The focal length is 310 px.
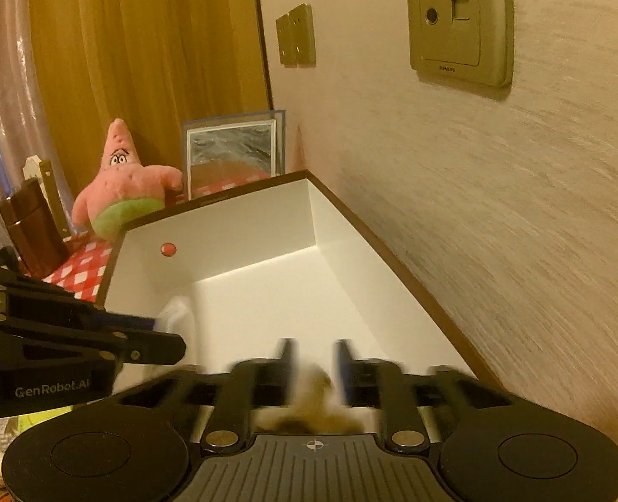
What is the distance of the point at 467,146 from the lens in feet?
0.55

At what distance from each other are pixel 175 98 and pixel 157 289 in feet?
1.37

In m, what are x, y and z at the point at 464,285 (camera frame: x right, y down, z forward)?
(0.110, 0.023, 0.206)

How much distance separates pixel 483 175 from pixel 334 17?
240mm

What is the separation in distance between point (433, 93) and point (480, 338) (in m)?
0.17

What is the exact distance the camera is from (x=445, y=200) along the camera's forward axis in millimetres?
204

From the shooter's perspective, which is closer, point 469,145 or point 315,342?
point 469,145

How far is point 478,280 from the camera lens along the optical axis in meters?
0.19

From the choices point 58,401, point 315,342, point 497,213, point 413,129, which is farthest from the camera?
point 315,342

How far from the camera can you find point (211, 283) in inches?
16.31

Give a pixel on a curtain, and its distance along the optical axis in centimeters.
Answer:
(145, 62), 50.6 centimeters

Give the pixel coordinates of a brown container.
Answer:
(31, 228)

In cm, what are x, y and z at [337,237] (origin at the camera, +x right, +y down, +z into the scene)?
(3.0, -1.5, 34.5)

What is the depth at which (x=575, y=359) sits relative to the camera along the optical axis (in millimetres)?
113

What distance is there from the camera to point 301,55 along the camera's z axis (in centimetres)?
38.4

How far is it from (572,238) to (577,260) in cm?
1.1

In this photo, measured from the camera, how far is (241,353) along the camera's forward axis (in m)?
0.32

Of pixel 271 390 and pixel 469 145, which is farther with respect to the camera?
pixel 469 145

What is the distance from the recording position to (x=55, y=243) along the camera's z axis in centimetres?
50.9
